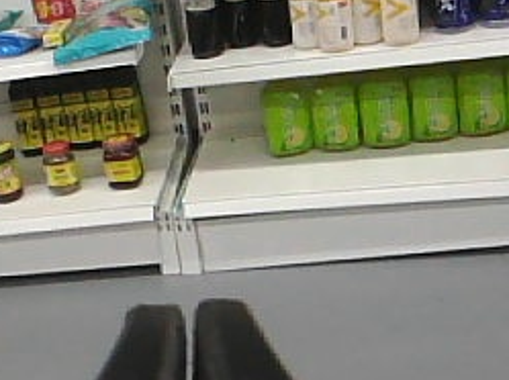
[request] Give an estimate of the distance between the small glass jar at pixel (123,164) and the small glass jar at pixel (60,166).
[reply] Around 139 millimetres.
